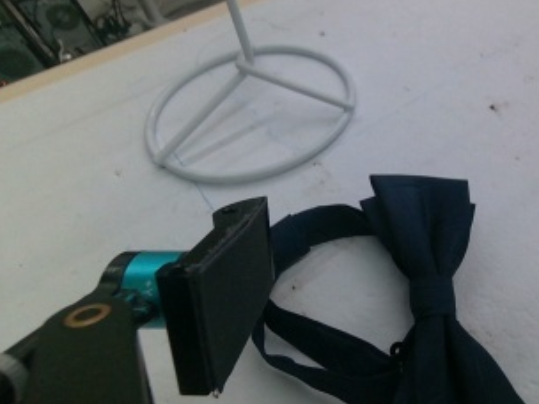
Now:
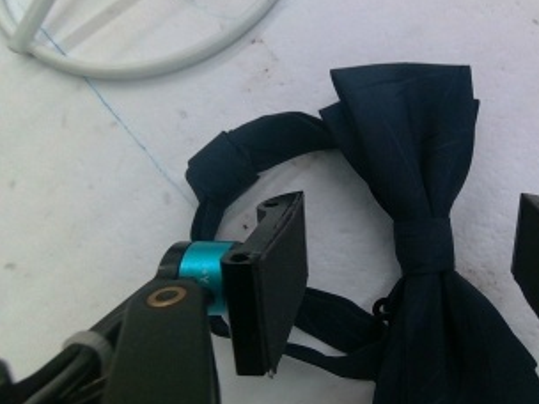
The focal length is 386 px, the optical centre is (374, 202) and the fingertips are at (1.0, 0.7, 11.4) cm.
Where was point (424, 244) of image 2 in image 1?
[432, 294]
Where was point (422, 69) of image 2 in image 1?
[434, 181]
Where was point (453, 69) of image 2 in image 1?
[455, 182]
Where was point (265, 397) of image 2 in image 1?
out of view
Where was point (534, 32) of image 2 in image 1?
[516, 165]
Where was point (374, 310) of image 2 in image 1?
[391, 352]
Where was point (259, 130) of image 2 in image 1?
[315, 214]
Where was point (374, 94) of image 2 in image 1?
[400, 192]
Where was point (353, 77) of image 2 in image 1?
[385, 180]
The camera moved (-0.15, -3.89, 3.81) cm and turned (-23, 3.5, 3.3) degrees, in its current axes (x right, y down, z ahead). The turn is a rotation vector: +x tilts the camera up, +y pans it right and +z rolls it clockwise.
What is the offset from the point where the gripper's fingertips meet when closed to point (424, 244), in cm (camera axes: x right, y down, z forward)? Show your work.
Same point in image 1: (432, 294)
Lens distortion: small
Without the rotation = (432, 294) rotated by (23, -3.5, -3.3) degrees = (408, 134)
Shift in y = 134 - 244 = -110 px
Pixels from centre = 134 - 202 = -68 px
Depth = (focal length * move down - pixels from centre * move ahead) / shift = (386 * (-3.89) - (-68) * 3.81) / (-110) = (-1501.54 - (-259.08)) / (-110) = -1242.46 / (-110) = 11.3 cm
Right of the camera = (x - centre x) * depth / focal length = (424 - 374) * 11.3 / 386 = 1.5 cm
Down from the camera = (y - centre y) * depth / focal length = (244 - 202) * 11.3 / 386 = 1.2 cm
Offset = (right, down, depth) - fingertips = (1.5, 1.2, 11.3) - (1.0, 0.7, 11.4) = (0.5, 0.5, -0.1) cm
Is that point where the fingertips would close? yes
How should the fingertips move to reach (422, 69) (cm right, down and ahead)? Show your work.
Same point in image 1: (434, 181)
Lens distortion: small
Without the rotation = (434, 181) rotated by (23, -3.5, -3.3) degrees = (409, 10)
Shift in y = 10 - 69 = -59 px
Pixels from centre = 10 - 202 = -192 px
Depth = (focal length * move down - pixels from centre * move ahead) / shift = (386 * (-3.89) - (-192) * 3.81) / (-59) = (-1501.54 - (-731.52)) / (-59) = -770.02 / (-59) = 13.1 cm
Right of the camera = (x - centre x) * depth / focal length = (422 - 374) * 13.1 / 386 = 1.6 cm
Down from the camera = (y - centre y) * depth / focal length = (69 - 202) * 13.1 / 386 = -4.5 cm
Offset = (right, down, depth) - fingertips = (1.6, -4.5, 13.1) - (1.0, 0.7, 11.4) = (0.6, -5.2, 1.7) cm
Is that point where the fingertips would close? no
